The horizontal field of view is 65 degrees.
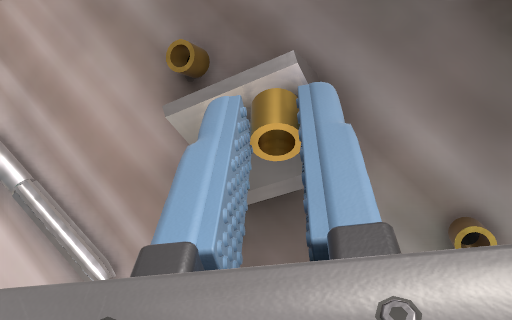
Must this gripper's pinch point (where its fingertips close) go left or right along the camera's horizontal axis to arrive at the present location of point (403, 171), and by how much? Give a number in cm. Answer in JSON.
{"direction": "right", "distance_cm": 5.9}

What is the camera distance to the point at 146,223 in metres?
0.223

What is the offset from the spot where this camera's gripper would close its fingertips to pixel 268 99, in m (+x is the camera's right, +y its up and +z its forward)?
(-0.002, 0.005, 0.000)

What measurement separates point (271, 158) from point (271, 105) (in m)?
0.017

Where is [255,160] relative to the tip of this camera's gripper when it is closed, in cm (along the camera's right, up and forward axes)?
(-0.6, -1.3, 4.9)

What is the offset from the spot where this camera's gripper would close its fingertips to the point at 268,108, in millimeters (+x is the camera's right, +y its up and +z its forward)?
(-2, 2, -3)

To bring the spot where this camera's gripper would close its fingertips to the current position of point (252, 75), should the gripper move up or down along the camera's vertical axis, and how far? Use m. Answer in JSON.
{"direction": "up", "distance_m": 0.019}

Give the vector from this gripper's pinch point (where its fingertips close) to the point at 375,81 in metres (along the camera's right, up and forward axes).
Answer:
(0.048, 0.022, 0.058)

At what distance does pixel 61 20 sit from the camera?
240 millimetres

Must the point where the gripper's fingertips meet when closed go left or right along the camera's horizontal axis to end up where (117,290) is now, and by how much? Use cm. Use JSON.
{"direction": "left", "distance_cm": 2.4}

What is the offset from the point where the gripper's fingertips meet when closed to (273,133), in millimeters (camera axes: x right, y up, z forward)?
(0, -5, 9)

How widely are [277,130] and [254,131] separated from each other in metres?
0.017

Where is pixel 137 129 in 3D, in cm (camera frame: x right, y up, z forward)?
(-6.6, 1.7, 22.3)

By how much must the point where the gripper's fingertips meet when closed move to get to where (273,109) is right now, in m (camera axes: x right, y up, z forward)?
(0.000, 0.001, -0.004)

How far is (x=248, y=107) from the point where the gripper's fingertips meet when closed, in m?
0.045

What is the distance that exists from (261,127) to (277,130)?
17mm

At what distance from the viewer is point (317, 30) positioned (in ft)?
0.613

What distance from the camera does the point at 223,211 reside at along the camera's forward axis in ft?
0.254

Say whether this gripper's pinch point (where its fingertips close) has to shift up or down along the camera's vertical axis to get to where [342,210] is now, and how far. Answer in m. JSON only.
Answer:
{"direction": "down", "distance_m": 0.022}

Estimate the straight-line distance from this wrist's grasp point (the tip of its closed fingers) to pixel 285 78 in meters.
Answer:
0.038
